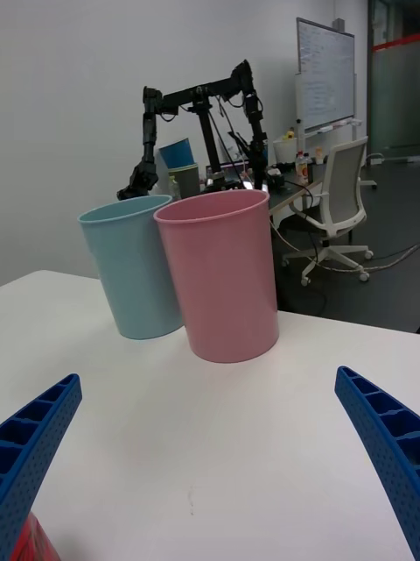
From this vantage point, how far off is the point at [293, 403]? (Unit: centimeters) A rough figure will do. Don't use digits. Forty-two centimetres.
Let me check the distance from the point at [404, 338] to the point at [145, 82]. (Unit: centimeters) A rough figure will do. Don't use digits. Two hundred eleven centimetres.
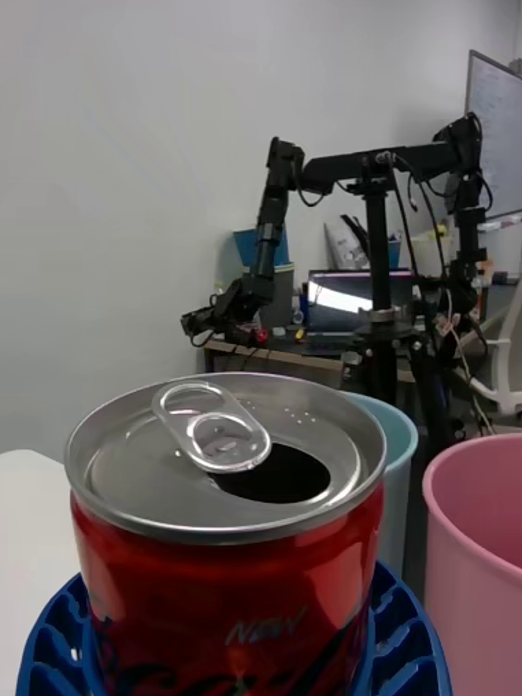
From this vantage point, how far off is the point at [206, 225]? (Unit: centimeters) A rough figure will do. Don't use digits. One hundred ninety-four centimetres.
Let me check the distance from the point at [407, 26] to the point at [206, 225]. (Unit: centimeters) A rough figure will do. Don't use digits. One hundred ninety centimetres.
